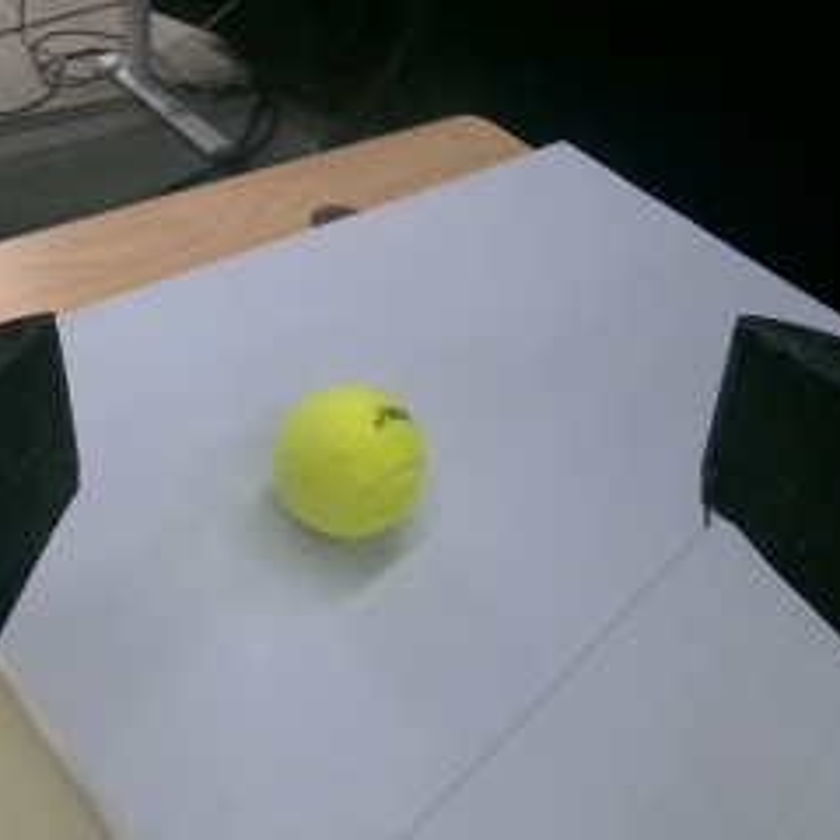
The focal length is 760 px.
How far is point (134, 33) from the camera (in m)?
1.834
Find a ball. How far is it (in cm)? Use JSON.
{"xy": [351, 460], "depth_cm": 30.1}
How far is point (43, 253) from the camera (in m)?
0.462
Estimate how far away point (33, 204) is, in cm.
153.8
